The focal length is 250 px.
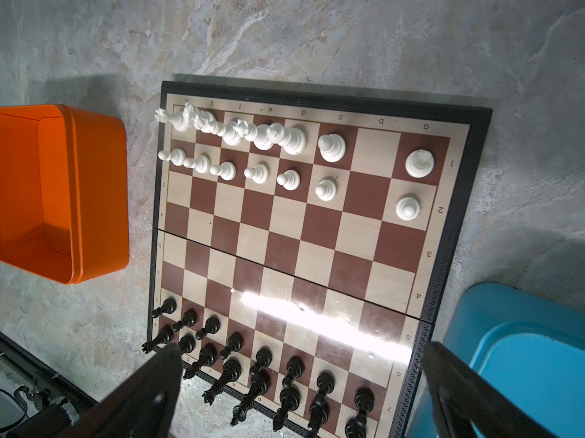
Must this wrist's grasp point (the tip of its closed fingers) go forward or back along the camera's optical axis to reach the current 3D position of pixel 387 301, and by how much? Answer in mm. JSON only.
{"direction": "forward", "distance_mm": 97}

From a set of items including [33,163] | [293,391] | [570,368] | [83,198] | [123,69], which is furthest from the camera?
[33,163]

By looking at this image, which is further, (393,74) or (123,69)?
(123,69)

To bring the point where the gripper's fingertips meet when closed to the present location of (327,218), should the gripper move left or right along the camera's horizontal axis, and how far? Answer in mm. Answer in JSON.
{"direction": "right", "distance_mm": 27}

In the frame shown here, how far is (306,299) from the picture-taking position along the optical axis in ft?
0.718

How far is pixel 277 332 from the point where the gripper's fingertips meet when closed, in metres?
0.150

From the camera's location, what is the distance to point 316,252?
211mm

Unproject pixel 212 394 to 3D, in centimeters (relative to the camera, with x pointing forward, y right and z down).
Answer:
(22.8, -7.2, 14.9)

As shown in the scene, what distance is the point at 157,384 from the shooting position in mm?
81

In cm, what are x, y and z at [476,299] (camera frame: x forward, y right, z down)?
(16.5, 12.6, 5.1)

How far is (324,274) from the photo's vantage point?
0.689 ft

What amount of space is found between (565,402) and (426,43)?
0.258 metres

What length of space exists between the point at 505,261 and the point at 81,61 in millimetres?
499

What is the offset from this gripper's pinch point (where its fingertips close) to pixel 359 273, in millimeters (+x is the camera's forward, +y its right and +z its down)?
(103, 53, -8)

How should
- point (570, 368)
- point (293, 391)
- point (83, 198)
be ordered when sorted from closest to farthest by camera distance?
point (570, 368), point (293, 391), point (83, 198)

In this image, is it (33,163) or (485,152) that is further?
(33,163)

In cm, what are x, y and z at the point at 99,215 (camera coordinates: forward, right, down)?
(29.1, -22.0, -0.4)

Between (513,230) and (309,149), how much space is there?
158 mm

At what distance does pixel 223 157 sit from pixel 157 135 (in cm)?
10.9

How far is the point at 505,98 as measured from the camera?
16.2cm

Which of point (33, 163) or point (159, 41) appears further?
point (33, 163)

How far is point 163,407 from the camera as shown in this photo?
0.283 feet

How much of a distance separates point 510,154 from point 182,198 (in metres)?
0.282

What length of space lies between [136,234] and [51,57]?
262 mm

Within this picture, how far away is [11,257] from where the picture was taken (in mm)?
343

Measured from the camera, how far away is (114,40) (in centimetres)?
29.7

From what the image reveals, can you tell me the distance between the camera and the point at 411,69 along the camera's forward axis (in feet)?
0.595
